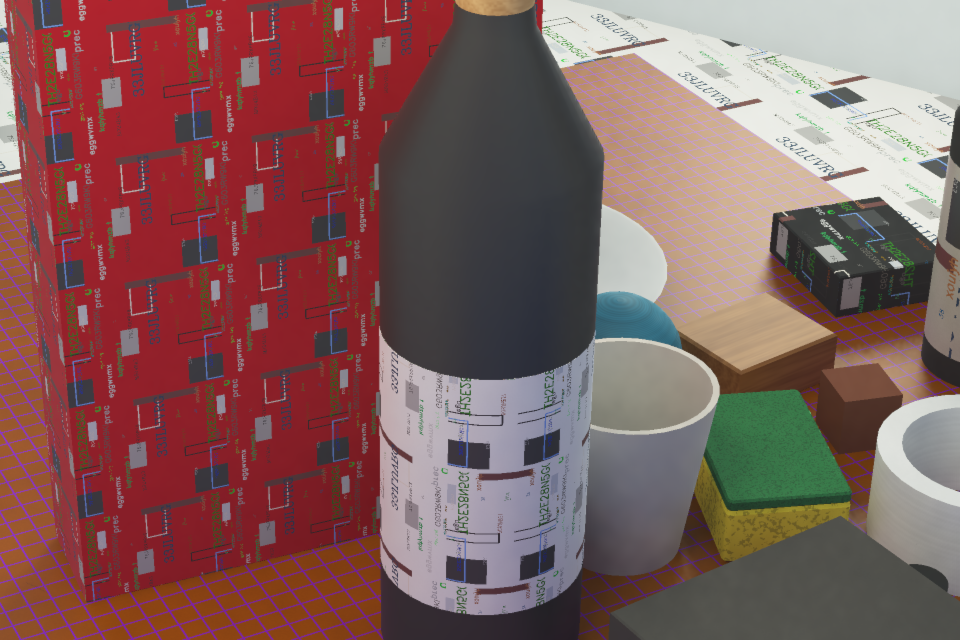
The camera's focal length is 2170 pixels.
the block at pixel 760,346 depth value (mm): 1120
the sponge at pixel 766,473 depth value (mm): 1007
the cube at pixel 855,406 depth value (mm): 1073
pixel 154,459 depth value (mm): 948
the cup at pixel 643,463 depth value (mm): 953
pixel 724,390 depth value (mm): 1112
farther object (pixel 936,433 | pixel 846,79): pixel 846,79
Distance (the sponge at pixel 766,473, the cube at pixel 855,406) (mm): 89
